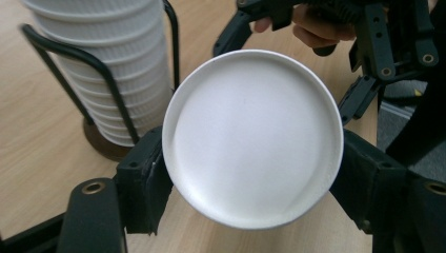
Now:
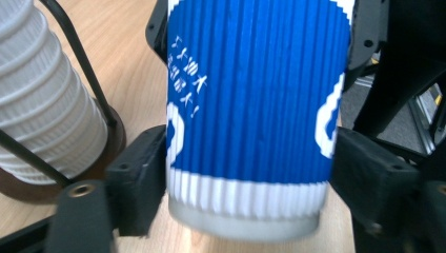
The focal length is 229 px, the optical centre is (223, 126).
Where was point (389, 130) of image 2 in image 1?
[422, 166]
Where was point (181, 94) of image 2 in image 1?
moved
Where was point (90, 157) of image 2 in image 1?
hidden
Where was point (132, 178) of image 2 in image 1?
on the gripper
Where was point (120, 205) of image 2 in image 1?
on the gripper
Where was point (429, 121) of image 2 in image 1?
out of view
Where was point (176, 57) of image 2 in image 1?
moved
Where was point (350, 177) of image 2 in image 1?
on the gripper
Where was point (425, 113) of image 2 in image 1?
out of view
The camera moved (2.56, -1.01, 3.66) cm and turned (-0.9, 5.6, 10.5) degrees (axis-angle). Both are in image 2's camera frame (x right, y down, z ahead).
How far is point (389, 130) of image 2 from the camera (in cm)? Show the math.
Same point in image 1: (422, 166)
Lens distortion: small
With the camera's turn undone = (422, 166) rotated by (0.9, -5.6, -10.5) degrees = (389, 127)
Shift in y = 127 - 130 = -3 px, too small to triangulate
Estimated depth: about 107.1 cm
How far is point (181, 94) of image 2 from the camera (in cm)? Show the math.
Same point in image 1: it moved, so can't triangulate
Estimated depth: about 6.7 cm
